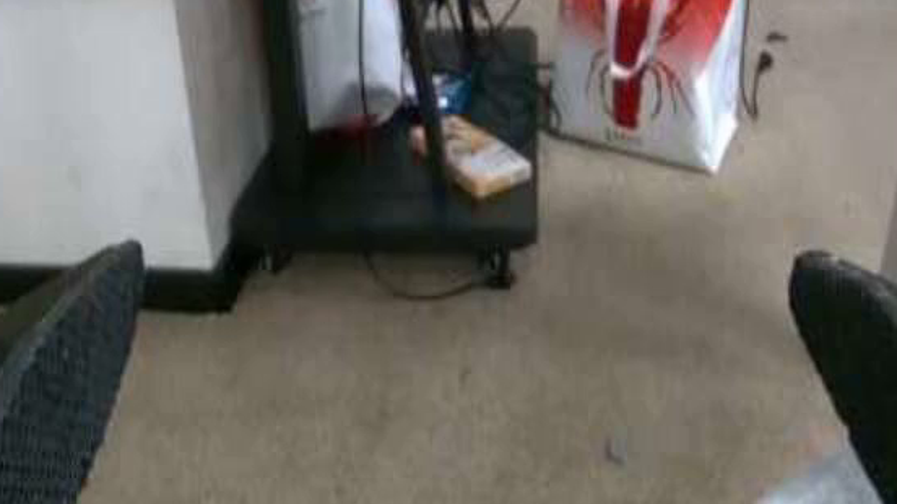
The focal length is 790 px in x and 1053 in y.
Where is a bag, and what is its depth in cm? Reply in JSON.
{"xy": [650, 46], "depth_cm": 120.9}
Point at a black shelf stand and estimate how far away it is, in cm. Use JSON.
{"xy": [325, 192], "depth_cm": 110.8}
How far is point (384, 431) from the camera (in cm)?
85.7
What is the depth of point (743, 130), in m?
1.37
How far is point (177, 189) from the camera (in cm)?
99.5
